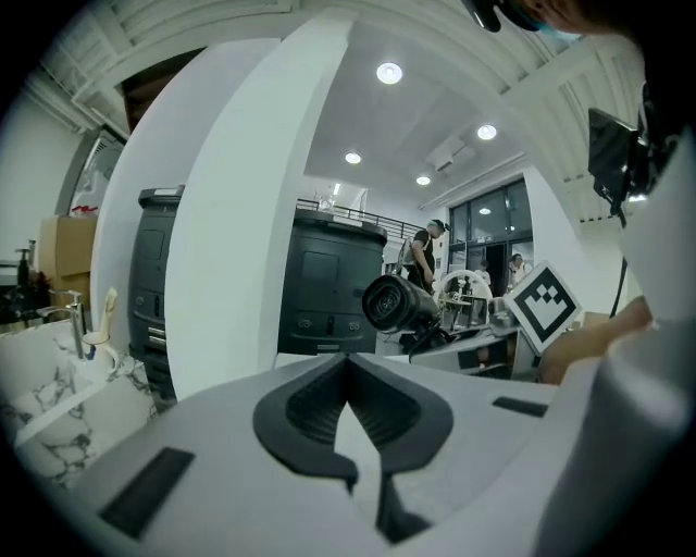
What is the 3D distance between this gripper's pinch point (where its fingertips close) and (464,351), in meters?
0.117

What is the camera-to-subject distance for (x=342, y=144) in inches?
181.08

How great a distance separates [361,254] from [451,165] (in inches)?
255.28

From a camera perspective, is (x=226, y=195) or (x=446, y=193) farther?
(x=446, y=193)

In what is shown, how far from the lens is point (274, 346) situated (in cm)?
45.4

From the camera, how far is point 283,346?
0.661 meters

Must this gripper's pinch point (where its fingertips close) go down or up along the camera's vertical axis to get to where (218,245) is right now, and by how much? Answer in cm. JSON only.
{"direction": "up", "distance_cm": 11.0}

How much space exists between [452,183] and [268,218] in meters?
7.411

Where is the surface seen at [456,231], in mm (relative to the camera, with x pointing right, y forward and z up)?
(4414, 5773, 1831)

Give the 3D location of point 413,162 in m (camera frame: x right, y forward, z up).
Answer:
(2.422, 4.975, 4.108)

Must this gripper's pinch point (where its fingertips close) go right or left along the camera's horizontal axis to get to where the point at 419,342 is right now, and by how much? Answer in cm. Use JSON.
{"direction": "right", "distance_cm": 8.4}

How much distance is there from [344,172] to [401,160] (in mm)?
2265

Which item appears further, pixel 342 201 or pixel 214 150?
pixel 342 201

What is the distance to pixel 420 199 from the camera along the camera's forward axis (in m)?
6.901

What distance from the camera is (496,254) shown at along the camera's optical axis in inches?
163.92

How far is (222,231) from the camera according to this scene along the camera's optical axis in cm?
25.2

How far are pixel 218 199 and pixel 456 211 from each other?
7757 millimetres

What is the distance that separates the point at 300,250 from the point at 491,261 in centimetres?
616.1

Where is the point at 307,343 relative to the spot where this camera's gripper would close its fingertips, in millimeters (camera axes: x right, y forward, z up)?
(-182, 579, -243)

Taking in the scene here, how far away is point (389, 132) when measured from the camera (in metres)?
3.958

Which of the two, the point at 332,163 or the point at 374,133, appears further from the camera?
the point at 332,163

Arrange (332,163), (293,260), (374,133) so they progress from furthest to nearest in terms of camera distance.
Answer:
1. (332,163)
2. (374,133)
3. (293,260)

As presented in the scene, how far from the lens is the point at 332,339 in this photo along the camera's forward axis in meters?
0.725

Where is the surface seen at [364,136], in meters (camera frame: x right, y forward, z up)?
(0.581, 4.240, 4.424)

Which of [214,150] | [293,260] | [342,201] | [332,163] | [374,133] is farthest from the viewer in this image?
[342,201]

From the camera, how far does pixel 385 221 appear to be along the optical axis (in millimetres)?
6676

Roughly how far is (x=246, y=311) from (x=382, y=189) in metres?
7.609
